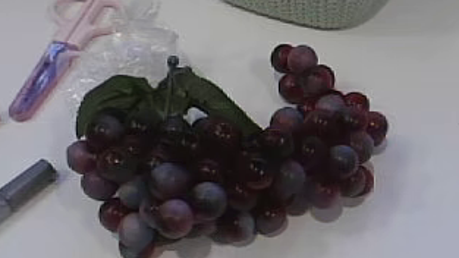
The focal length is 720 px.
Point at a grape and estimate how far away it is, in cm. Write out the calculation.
Position in the image: (97, 188)
Endpoints: (82, 177), (112, 196)
Span in the image = √((112 − 82)² + (196 − 177)²) = 36 px
True span ≈ 1.7 cm
Depth = focal length × true span / span in the image = 720 × 1.7 / 36 = 34.0 cm
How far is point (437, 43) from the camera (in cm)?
50.9
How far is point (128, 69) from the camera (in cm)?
45.4
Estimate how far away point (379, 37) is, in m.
0.510
